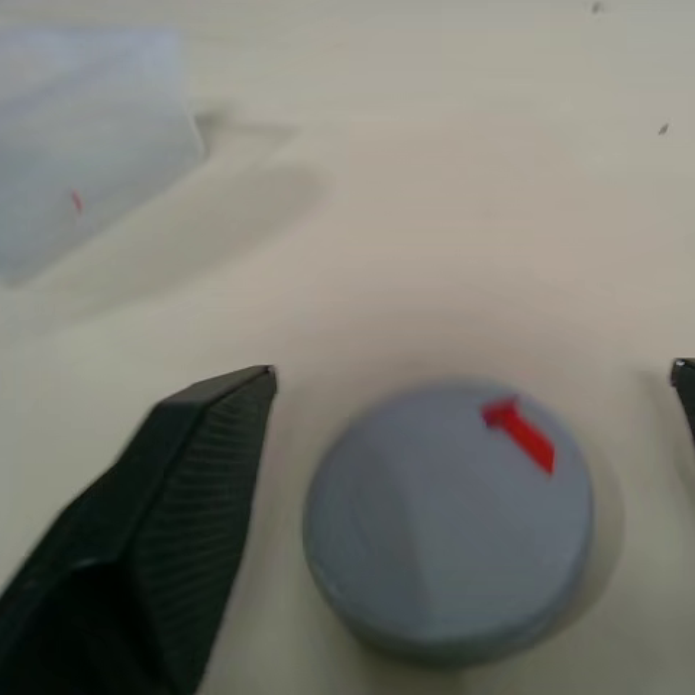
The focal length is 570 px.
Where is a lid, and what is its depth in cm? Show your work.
Position in the image: (451, 521)
Opposite edges: (303, 522), (592, 522)
Size in pixels = 592 - 303 = 289 px
Physical size: about 4.1 cm
Distance = focal length * physical size / size in pixels = 570 * 4.1 / 289 = 8.1 cm
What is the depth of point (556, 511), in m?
0.081
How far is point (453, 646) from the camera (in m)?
0.074
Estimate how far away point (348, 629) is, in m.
0.086
